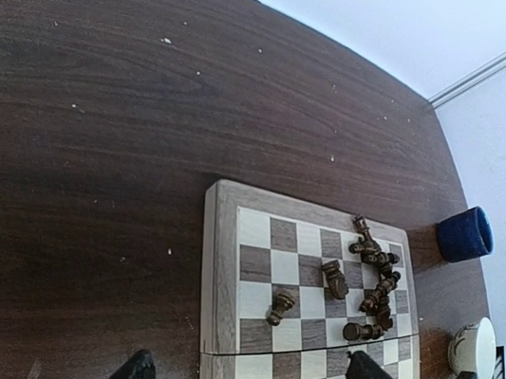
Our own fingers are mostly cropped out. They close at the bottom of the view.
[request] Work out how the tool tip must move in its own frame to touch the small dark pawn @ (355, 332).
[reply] right: 9.7 cm, down: 13.6 cm and forward: 13.7 cm
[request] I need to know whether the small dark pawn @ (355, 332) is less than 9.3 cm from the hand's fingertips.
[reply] no
